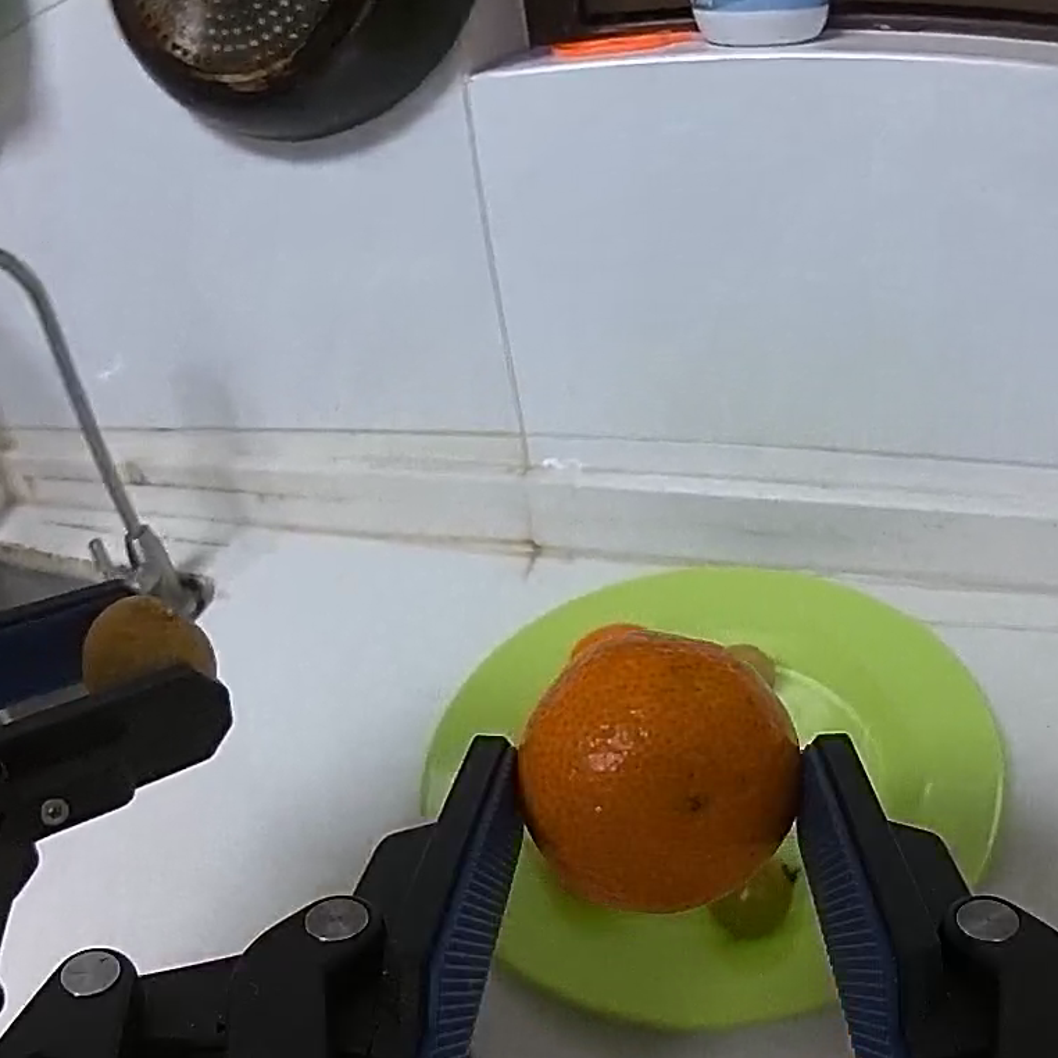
Operator: In terms of distance to the camera, which is greater: the orange @ column 658, row 760 or the faucet @ column 149, row 571? Reply in plain English.
Robot: Of the orange @ column 658, row 760 and the faucet @ column 149, row 571, the one sitting further away is the faucet.
Operator: Tell me if the orange @ column 658, row 760 would slide into a 2 cm opening without touching the sides.
Robot: no
Operator: Can you measure the green plate @ column 867, row 672 to the faucet @ column 149, row 571, in cm? Reply in plain English.
Robot: The Euclidean distance from the green plate @ column 867, row 672 to the faucet @ column 149, row 571 measures 39.3 cm.
